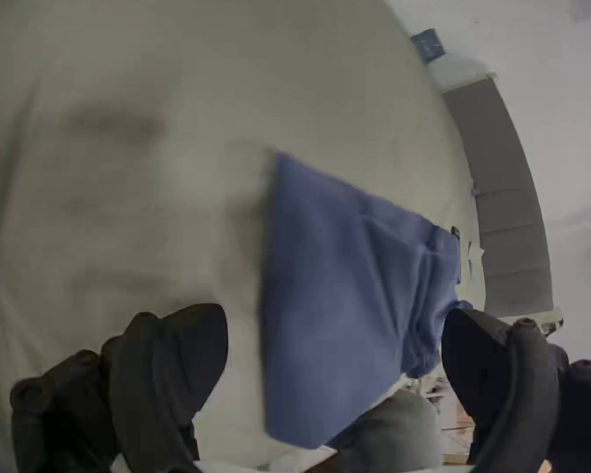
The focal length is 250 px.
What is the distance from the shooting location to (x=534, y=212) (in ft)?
2.070

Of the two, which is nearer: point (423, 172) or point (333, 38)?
point (333, 38)

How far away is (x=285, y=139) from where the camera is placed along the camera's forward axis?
0.531ft

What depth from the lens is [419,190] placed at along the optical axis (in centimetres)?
37.0

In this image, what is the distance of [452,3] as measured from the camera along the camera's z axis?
56.0cm

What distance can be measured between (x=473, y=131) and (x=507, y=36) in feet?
1.851

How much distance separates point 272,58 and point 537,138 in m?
2.215

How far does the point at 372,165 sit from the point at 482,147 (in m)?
0.944

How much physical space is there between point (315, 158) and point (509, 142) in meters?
1.068

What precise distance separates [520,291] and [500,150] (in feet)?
1.928

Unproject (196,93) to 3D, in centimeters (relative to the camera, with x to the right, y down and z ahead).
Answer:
(-5.8, -7.5, 11.6)

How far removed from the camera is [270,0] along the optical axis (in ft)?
0.526

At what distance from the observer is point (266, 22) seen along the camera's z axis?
0.156m

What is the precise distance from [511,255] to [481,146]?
1.621ft

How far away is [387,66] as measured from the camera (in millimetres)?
366

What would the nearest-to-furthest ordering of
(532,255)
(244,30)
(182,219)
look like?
(182,219)
(244,30)
(532,255)

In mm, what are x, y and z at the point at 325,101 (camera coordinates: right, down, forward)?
(25, -123, 203)

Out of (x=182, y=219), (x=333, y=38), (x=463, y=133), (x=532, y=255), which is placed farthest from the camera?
(x=463, y=133)

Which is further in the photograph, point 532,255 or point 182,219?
point 532,255

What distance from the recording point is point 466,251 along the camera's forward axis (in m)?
0.633

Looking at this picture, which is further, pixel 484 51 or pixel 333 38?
pixel 484 51

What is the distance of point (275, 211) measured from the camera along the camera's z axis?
14.9cm

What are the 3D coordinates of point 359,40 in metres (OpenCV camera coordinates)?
(0.090, -0.306, 0.297)
